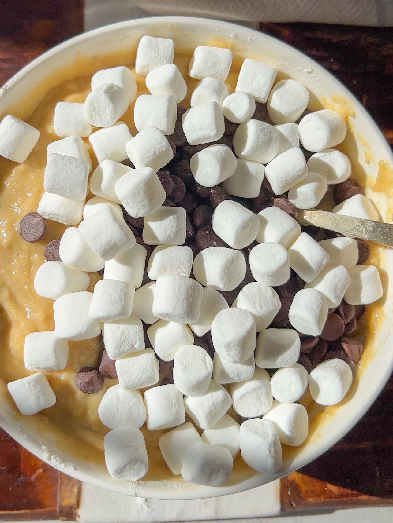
[INFO] width (the white marshmallow located at column 107, row 233): 0.014 m
[INFO] depth at the white marshmallow located at column 107, row 233: 0.171 m
